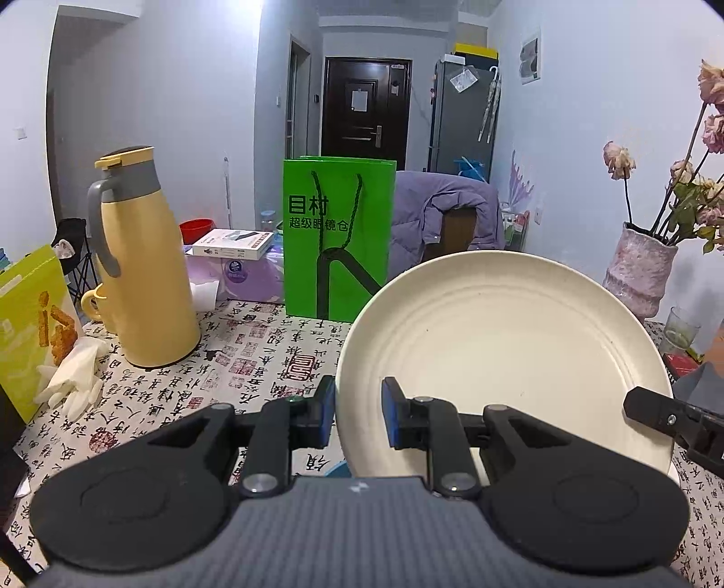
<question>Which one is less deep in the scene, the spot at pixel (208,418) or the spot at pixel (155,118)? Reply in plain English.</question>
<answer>I'd say the spot at pixel (208,418).</answer>
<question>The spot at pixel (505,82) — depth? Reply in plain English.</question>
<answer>Approximately 2.25 meters.</answer>
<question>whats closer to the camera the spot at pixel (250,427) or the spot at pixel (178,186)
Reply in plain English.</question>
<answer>The closer one is the spot at pixel (250,427).</answer>
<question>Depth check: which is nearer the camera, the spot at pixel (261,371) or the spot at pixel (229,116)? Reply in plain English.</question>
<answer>It looks like the spot at pixel (261,371) is nearer.</answer>
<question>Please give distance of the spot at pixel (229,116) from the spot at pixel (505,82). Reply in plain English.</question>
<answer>About 2.36 meters.</answer>
